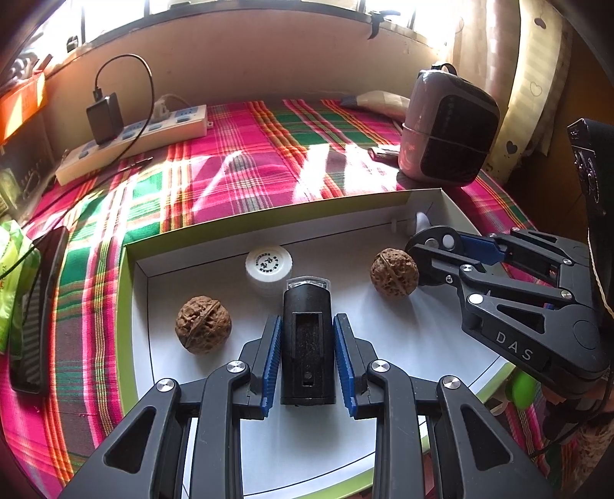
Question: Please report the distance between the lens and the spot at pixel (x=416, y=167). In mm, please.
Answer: 216 millimeters.

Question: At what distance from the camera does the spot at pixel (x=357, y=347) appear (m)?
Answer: 0.092 meters.

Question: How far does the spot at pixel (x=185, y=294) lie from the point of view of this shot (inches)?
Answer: 5.2 inches.

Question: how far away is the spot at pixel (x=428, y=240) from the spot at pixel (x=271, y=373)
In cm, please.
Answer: 13.2 centimeters.

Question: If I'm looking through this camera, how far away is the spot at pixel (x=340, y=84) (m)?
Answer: 0.395 meters.

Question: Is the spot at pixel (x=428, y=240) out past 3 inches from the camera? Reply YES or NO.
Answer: YES.

